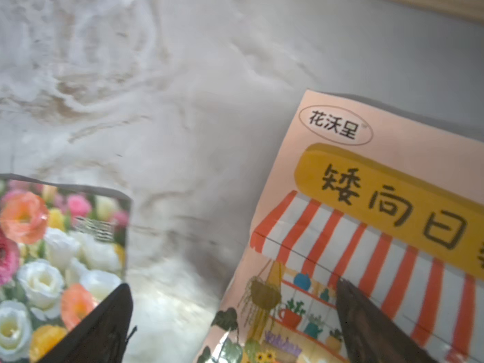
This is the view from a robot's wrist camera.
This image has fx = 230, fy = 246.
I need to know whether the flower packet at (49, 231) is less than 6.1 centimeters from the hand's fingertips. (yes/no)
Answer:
No.
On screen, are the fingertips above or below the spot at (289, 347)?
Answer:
Above.
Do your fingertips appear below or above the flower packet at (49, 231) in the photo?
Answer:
Below.
